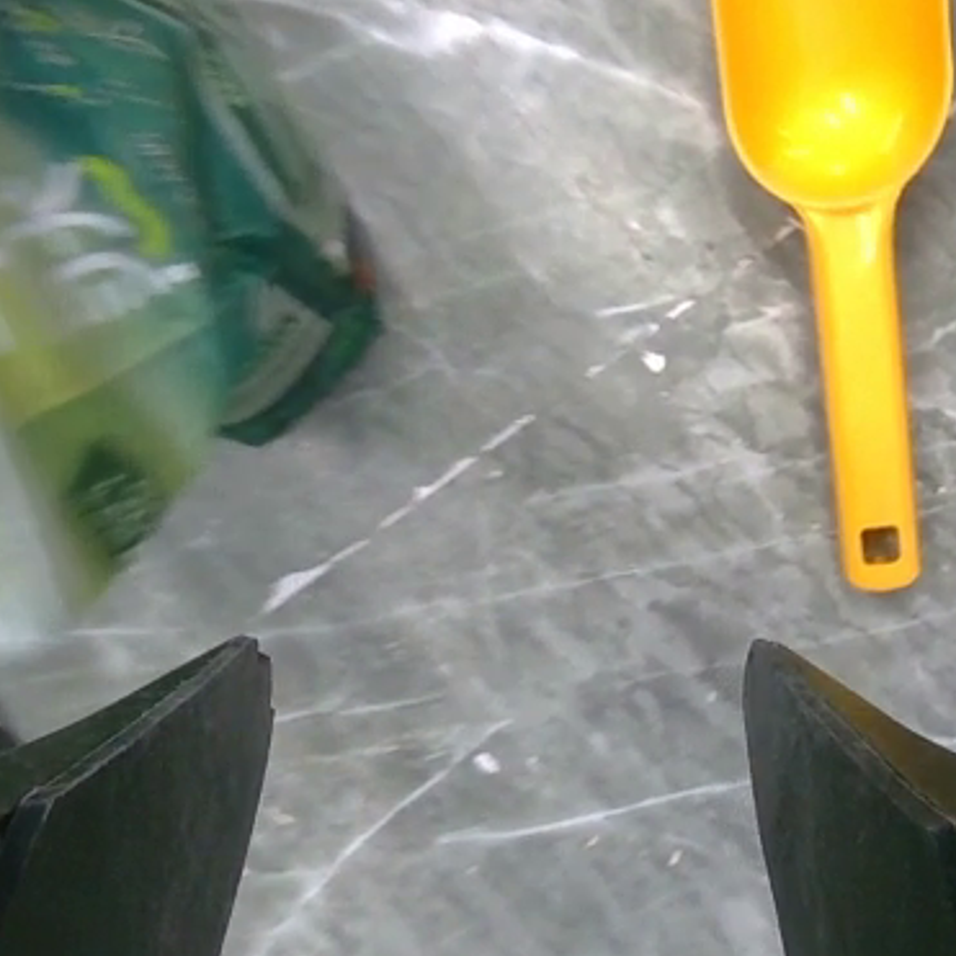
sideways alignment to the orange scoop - right by 8.5 centimetres
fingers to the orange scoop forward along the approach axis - 20.8 centimetres
